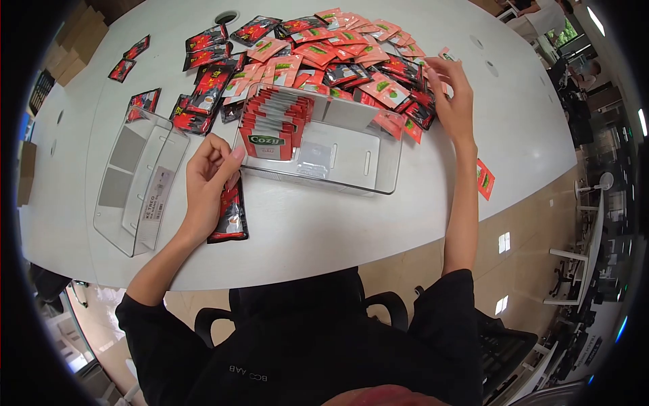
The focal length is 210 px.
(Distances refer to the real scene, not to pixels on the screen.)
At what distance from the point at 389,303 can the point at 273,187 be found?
19.35 inches

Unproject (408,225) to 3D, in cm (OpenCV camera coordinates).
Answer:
(12.4, 6.2, 33.1)

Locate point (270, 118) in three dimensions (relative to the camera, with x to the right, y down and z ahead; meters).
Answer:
(-0.078, -0.084, 0.234)

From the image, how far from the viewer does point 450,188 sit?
35.7cm

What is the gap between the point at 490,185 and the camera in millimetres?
377

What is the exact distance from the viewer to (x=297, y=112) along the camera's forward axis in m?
0.245

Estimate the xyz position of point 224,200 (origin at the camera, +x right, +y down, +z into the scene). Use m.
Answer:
(-0.157, 0.018, 0.269)

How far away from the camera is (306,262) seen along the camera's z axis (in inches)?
11.46

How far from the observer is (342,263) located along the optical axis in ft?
0.997

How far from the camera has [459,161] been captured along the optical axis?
11.64 inches

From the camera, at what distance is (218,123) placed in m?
0.287

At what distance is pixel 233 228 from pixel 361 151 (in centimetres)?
22.8

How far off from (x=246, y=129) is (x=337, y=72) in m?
0.188

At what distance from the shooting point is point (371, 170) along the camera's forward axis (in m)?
0.329

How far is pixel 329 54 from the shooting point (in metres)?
0.313

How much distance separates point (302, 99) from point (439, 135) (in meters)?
0.272

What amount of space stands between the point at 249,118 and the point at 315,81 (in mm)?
135

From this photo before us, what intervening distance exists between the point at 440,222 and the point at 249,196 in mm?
332
